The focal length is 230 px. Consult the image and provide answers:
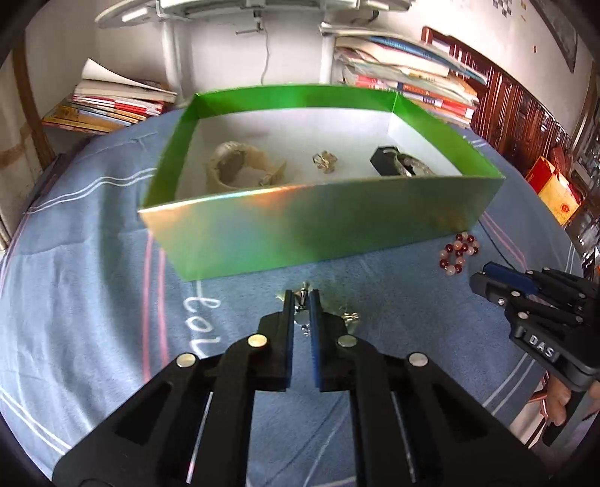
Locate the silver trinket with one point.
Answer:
(303, 295)

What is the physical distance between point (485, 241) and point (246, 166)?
0.863 ft

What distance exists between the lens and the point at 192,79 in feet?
1.362

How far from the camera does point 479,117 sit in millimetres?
630

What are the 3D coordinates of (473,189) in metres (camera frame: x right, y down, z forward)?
(0.135, -0.038, 0.140)

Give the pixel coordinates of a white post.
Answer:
(169,56)

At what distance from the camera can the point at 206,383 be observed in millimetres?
64

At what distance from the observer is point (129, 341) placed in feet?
0.377

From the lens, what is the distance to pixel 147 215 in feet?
0.312

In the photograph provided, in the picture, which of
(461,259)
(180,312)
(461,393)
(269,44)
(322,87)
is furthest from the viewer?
(269,44)

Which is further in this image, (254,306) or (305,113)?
(305,113)

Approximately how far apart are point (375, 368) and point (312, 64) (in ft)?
2.051

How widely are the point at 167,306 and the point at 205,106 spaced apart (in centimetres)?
22.2

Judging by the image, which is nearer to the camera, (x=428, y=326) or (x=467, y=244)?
(x=428, y=326)

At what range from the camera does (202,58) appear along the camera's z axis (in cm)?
38.2

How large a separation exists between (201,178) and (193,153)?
32 millimetres

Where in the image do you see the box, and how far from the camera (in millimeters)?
(319, 232), 138 millimeters

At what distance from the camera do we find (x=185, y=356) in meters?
0.065

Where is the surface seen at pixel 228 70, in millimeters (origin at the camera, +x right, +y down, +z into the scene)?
(-170, -403, 427)

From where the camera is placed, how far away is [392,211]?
0.449 ft
